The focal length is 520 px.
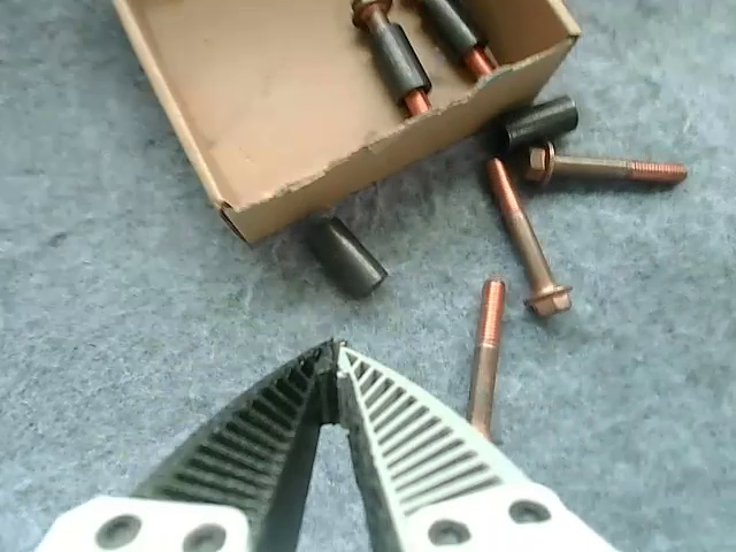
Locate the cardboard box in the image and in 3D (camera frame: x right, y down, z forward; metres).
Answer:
(266, 104), at (-0.047, -0.080, 0.243)

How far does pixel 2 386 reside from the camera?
0.714 feet

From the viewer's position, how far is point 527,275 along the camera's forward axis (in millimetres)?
226

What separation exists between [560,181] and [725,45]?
114 millimetres

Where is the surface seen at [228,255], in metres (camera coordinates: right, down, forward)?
(-0.061, -0.009, 0.229)

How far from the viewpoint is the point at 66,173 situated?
23.7cm

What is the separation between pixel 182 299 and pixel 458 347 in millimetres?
121

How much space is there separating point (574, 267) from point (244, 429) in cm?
17.8

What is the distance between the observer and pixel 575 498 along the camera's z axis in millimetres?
211

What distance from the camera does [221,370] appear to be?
22.0cm

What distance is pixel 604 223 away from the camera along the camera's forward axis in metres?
0.234

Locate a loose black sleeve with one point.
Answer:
[347, 259]

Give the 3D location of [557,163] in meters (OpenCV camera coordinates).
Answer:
(0.083, -0.049, 0.229)

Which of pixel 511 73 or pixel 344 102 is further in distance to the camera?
pixel 344 102

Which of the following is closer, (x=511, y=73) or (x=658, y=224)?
(x=511, y=73)

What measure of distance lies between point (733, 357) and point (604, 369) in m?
0.056

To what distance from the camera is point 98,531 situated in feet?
0.230

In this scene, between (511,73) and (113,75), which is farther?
(113,75)

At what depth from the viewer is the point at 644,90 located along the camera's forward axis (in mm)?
248
